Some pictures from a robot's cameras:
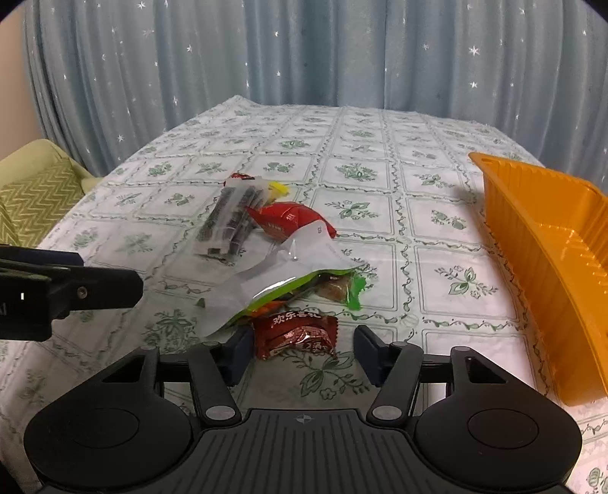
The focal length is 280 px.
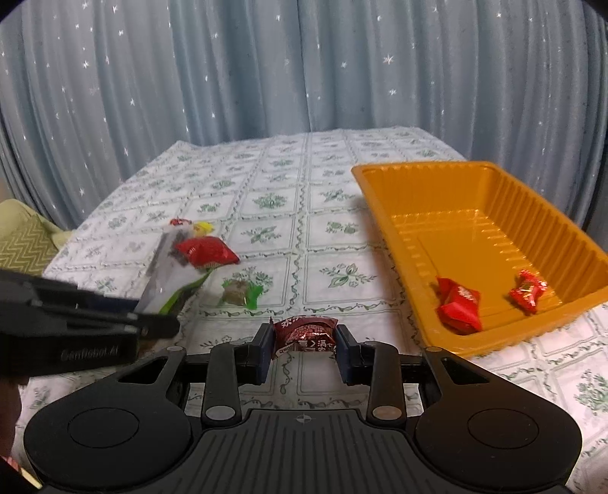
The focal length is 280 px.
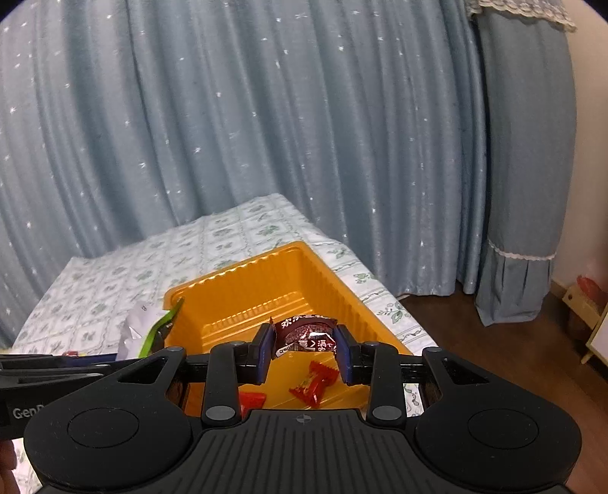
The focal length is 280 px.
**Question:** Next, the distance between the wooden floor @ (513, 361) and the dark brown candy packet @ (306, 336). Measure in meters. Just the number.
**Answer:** 1.273

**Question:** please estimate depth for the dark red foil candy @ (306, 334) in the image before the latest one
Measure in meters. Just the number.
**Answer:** 0.134

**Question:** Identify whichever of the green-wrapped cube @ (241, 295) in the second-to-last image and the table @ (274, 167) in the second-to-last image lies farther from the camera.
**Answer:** table

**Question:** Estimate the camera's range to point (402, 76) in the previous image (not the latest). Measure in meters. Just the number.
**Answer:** 0.651

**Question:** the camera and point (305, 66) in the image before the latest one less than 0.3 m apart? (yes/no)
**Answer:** No

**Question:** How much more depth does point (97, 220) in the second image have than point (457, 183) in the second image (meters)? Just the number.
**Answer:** 0.142

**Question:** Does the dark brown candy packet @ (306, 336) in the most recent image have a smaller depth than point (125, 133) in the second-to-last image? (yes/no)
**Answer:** Yes

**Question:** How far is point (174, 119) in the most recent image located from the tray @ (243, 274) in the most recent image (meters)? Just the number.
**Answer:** 0.627

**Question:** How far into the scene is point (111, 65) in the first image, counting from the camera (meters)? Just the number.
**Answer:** 0.681

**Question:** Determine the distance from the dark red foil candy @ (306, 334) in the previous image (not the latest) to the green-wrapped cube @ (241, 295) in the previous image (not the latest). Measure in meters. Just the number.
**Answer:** 0.146

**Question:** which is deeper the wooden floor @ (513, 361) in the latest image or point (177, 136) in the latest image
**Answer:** wooden floor @ (513, 361) in the latest image

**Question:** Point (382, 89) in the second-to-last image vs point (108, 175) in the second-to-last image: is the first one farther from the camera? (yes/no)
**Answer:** No

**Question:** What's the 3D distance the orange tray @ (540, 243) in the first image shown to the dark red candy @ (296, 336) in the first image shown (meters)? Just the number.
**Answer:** 0.161

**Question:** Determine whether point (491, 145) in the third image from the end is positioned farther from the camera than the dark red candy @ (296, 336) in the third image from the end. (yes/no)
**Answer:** Yes

